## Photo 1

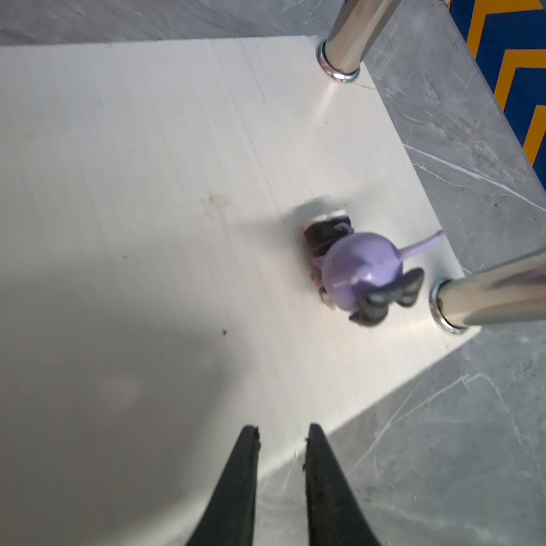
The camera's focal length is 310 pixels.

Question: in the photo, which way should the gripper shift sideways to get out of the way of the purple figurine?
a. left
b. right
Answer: a

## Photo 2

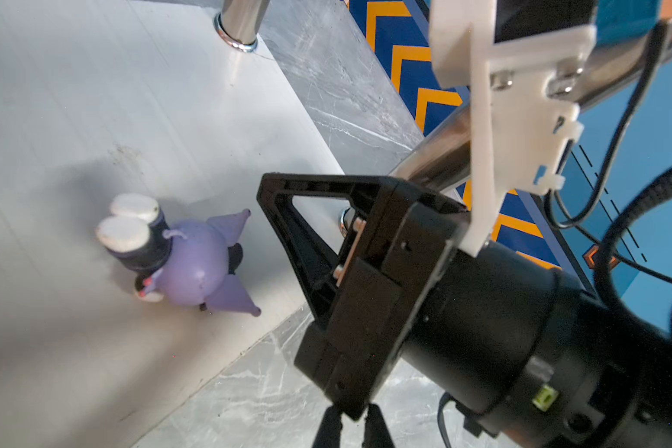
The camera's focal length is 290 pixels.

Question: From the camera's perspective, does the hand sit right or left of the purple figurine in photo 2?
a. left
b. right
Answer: b

